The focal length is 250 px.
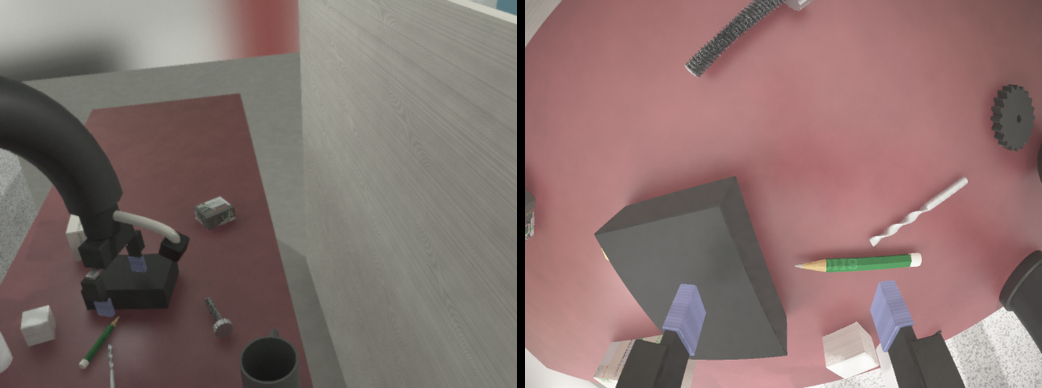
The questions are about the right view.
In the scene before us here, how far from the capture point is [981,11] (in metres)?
0.100

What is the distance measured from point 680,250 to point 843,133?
4.49 inches

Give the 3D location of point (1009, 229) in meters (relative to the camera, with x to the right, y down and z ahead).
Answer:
(0.225, 0.036, 0.171)

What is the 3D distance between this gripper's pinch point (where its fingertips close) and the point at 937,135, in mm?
139

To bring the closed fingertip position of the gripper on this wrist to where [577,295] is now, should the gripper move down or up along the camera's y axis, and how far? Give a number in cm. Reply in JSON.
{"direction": "down", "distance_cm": 6.9}

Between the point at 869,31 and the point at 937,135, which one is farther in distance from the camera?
the point at 937,135

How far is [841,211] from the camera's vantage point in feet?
0.526

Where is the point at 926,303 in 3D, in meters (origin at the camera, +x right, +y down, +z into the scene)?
(0.143, 0.110, 0.202)

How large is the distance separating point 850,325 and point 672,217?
18.8cm

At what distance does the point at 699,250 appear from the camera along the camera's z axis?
12.2cm

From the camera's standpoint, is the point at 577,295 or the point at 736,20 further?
the point at 577,295

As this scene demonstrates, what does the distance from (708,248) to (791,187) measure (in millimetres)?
63

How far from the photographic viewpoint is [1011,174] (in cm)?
14.9

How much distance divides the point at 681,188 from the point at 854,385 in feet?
2.040

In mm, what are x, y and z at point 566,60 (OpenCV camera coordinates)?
(-162, -99, 113)

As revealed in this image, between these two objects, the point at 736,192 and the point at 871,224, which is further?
the point at 871,224

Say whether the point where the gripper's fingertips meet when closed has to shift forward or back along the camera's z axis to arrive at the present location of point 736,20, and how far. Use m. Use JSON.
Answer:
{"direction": "back", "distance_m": 0.018}

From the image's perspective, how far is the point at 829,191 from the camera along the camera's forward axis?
0.508 ft

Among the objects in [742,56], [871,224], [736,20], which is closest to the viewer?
[736,20]

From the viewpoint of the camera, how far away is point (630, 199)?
0.157m

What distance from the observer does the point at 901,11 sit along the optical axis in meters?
0.109

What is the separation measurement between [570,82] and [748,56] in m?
0.139

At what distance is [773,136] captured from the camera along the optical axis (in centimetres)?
14.1

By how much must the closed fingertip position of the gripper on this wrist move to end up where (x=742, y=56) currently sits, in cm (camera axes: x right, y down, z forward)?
(-2.5, -13.2, 0.6)

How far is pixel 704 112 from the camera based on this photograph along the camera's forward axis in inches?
5.32

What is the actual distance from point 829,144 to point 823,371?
0.273 metres

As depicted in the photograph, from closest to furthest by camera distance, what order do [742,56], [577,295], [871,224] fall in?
[742,56]
[871,224]
[577,295]
